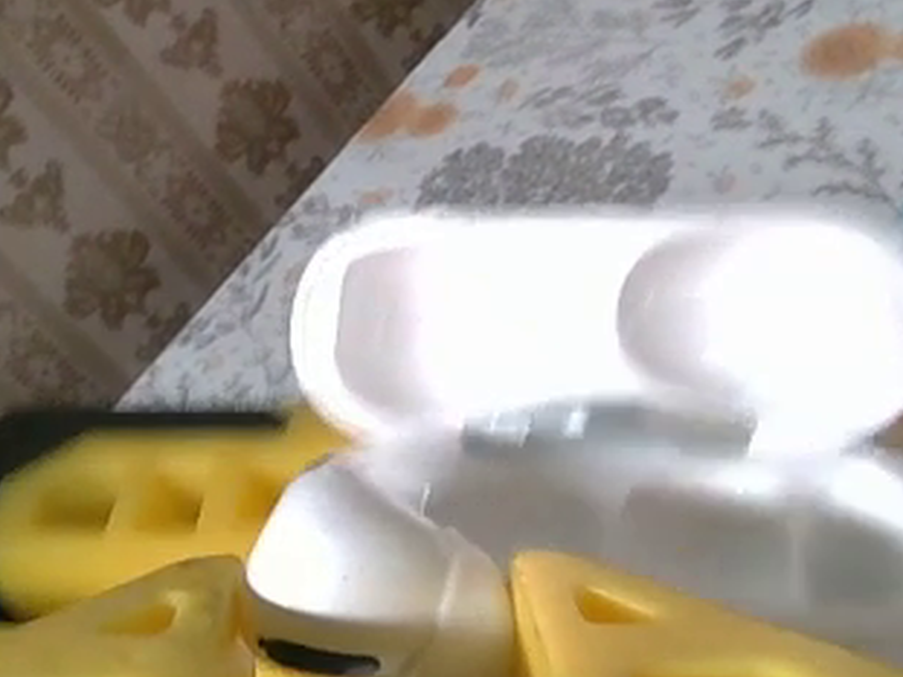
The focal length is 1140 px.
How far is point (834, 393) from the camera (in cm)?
10.5
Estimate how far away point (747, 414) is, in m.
0.106
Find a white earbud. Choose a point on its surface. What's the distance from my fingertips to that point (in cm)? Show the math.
Where the fingertips would meet: at (374, 611), depth ≈ 9.3 cm
White earbud: at (367, 588), depth ≈ 8.2 cm
Forward = object depth − fingertip depth = 8.2 − 9.3 = -1.1 cm
Right of the fingertips ≈ -0.1 cm
Down from the fingertips ≈ -0.6 cm
Total distance = √(forward² + right² + down²) = √((-1.1)² + (-0.1)² + (-0.6)²) = 1.3 cm
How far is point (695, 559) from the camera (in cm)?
9.9
